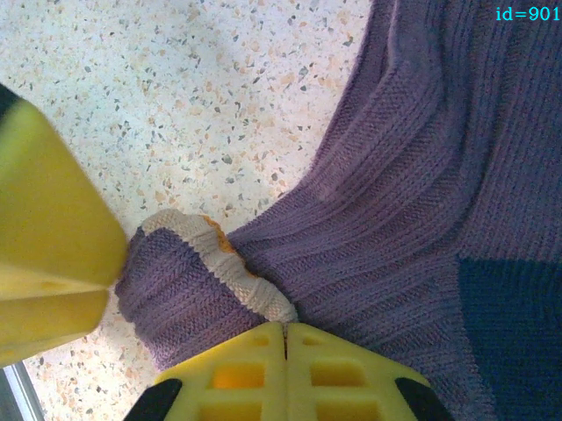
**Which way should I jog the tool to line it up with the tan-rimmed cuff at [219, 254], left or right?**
left

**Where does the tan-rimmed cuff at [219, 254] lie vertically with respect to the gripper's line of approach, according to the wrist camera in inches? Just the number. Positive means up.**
0.8

